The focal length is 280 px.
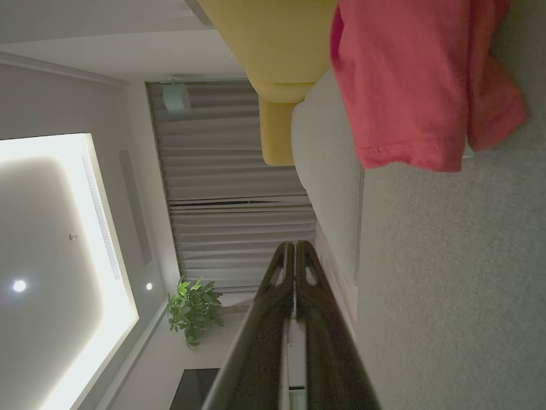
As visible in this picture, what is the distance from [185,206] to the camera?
3.936 metres

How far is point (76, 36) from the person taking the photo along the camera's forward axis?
5.451ft

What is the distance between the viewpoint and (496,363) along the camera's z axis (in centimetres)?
13.3

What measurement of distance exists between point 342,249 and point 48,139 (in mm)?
2744

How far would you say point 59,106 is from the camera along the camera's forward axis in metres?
2.525

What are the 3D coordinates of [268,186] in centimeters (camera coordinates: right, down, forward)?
(-6.1, -24.6, 382.8)

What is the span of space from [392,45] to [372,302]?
271 mm

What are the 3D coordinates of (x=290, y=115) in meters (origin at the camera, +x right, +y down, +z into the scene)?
(0.165, -0.828, 2.663)

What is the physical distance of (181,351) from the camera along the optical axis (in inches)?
125.05

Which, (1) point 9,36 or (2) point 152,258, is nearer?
(1) point 9,36

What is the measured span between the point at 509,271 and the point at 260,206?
3.787m

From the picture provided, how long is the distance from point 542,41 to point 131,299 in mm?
3922

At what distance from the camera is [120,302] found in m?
3.349

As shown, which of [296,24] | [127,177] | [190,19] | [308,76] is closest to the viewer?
[296,24]

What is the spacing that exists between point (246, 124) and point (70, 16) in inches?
83.94

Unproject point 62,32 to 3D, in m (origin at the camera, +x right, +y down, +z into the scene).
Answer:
(-1.175, -0.963, 1.658)

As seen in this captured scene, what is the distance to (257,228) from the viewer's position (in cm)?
400.1

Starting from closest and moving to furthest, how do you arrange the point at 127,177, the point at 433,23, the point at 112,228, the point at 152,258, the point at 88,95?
1. the point at 433,23
2. the point at 88,95
3. the point at 112,228
4. the point at 127,177
5. the point at 152,258

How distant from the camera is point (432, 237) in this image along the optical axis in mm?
194

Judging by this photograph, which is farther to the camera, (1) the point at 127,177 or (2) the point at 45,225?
(1) the point at 127,177

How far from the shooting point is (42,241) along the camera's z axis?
7.933 feet

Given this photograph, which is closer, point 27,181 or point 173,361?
point 27,181

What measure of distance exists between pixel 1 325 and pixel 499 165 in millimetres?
2920
